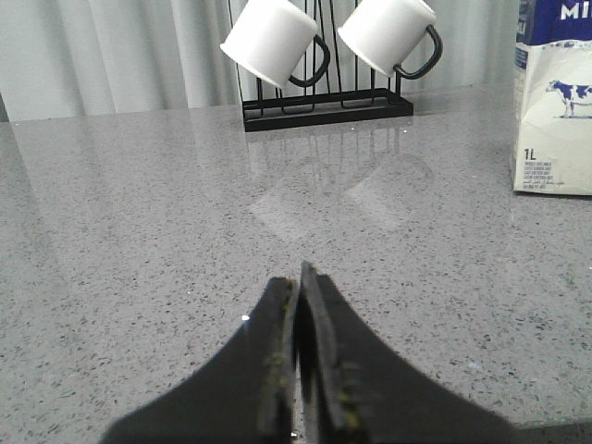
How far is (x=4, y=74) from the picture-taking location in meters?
0.71

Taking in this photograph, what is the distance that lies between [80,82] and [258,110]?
11.92 inches

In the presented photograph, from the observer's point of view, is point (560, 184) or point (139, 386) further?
point (560, 184)

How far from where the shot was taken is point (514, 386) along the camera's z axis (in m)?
0.19

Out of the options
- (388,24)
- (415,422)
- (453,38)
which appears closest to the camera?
(415,422)

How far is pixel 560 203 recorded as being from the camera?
338 millimetres

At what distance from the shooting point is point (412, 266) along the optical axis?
0.28 metres

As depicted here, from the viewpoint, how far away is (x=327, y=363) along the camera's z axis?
0.250 ft

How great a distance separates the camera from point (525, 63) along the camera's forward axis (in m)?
0.32

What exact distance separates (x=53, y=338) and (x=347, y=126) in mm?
423

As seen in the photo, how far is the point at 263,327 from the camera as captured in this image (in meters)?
0.09

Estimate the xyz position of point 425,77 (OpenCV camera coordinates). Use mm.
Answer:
(214, -207, 760)

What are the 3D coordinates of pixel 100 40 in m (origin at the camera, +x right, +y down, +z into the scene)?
(-0.299, -0.246, 0.696)

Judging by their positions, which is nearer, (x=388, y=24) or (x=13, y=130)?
(x=388, y=24)

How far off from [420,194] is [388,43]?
0.24 metres

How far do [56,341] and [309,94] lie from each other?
1.801 ft

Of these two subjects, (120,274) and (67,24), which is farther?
(67,24)

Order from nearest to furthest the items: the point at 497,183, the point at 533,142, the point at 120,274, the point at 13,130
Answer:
the point at 120,274, the point at 533,142, the point at 497,183, the point at 13,130

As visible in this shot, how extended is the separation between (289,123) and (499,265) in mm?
371

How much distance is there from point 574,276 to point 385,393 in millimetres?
239

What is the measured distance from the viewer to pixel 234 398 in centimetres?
6.3

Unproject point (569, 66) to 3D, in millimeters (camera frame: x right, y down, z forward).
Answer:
(182, -90, 305)

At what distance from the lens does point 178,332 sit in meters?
0.24
